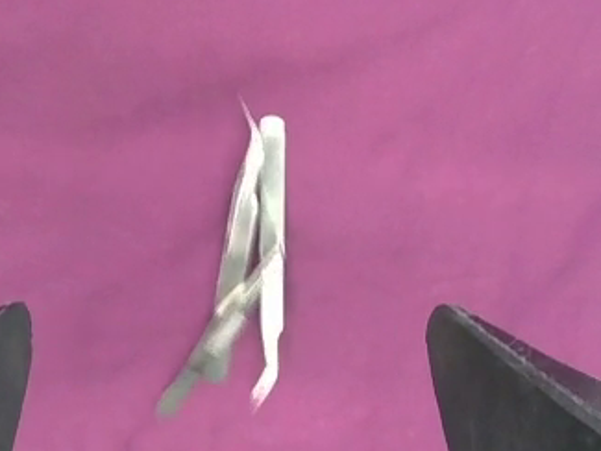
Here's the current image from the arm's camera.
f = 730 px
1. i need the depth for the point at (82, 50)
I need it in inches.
10.4 inches or so.
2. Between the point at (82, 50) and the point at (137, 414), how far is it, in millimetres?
Straight line: 153 millimetres.
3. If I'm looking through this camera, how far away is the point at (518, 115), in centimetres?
Somewhere near 29.9 centimetres.
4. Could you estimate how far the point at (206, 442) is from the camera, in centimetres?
I'd say 31.6 centimetres.
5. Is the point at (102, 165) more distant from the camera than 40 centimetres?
no
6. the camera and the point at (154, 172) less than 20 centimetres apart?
no
